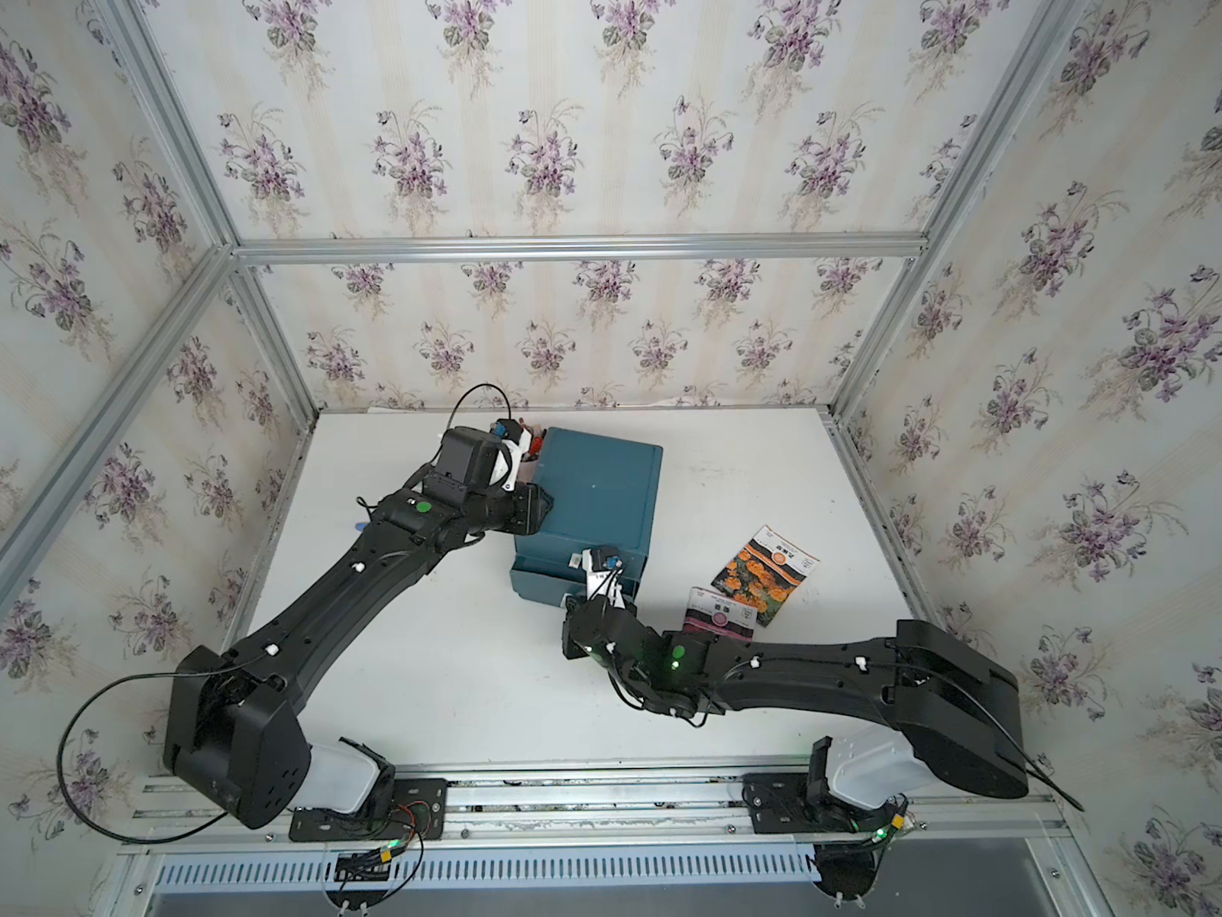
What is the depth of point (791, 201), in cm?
94.1
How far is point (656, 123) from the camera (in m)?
0.849
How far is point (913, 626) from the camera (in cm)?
46.8
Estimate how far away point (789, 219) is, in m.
0.961
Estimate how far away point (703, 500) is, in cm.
109.1
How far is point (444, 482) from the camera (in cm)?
61.2
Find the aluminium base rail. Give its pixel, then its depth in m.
(564, 803), 0.764 m
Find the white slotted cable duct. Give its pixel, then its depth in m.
(779, 861), 0.714 m
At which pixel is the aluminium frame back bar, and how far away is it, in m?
(468, 244), 0.969 m
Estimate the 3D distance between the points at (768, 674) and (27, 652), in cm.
77.7
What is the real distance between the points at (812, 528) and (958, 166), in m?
0.632
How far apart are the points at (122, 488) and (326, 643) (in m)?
0.429
